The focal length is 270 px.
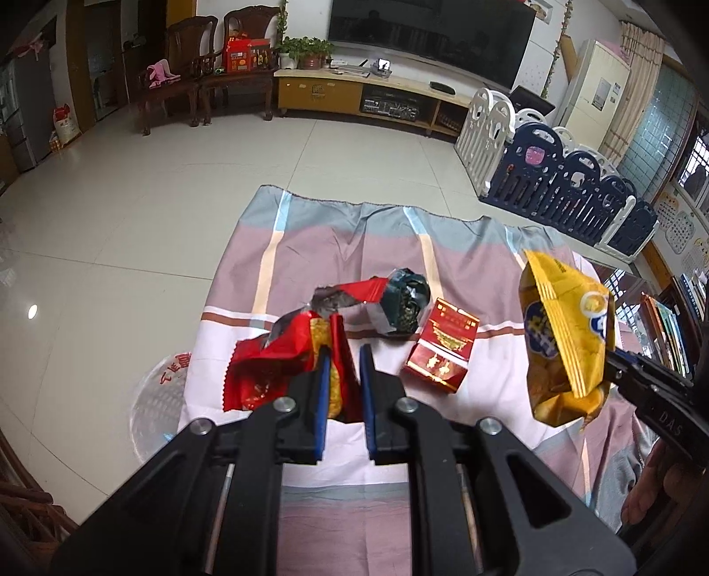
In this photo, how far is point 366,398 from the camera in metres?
0.085

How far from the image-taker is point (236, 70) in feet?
4.625

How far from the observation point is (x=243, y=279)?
292mm

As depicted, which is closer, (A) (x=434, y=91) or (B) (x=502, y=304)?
(B) (x=502, y=304)

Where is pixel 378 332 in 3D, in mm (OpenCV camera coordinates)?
(34, 46, 262)

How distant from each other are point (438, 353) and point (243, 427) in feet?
0.703

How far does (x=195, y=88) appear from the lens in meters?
1.440

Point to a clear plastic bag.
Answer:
(160,399)

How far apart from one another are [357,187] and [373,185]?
3.57 inches

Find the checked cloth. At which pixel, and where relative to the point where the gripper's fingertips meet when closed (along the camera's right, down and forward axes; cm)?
(346, 239), offset (0.3, -9.2, 21.2)

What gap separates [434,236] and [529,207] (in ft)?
4.699

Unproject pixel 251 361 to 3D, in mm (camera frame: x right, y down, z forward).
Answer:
(-42, 35, 117)

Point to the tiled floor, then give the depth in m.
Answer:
[133, 200], 1.082 m

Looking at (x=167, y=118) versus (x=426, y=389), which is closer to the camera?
(x=426, y=389)

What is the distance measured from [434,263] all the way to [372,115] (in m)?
1.909

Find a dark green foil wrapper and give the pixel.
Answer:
(406, 306)

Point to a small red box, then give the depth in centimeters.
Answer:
(443, 346), 24.6 centimeters

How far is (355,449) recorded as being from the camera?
200mm

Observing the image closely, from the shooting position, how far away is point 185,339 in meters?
0.715

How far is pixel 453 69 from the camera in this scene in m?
1.645

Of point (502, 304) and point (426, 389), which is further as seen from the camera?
point (502, 304)

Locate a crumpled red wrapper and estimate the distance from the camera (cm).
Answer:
(270,363), 11.6 cm

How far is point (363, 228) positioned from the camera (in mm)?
354
